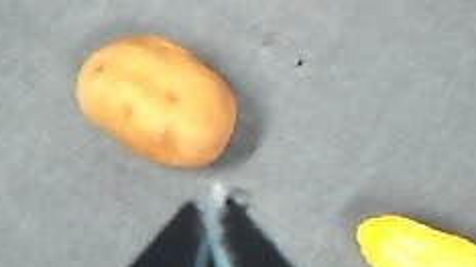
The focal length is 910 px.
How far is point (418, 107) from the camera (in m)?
0.526
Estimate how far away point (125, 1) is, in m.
0.568
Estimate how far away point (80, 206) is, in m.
0.505
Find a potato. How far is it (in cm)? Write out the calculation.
Position in the image: (145, 88)
Edge pixels: (91, 53), (226, 145)
Span in the image = √((226 - 91)² + (145 - 53)²) = 163 px
Actual span ≈ 8.9 cm
Distance = focal length · actual span / span in the image = 910 · 8.9 / 163 = 49.7 cm
